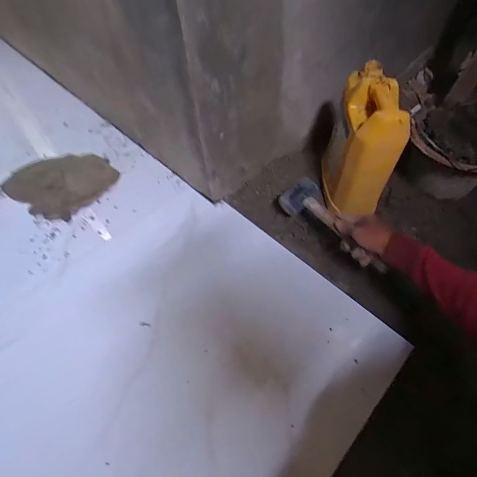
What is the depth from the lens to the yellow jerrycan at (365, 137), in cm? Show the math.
Opposite edges: (380, 63), (333, 213)
Actual size across the line of sight ≈ 33.9 cm
Size in pixels = √((380 − 333)² + (213 − 63)²) = 157 px
Focal length ≈ 320 px
Depth = focal length × actual size / size in pixels = 320 × 33.9 / 157 = 69.1 cm
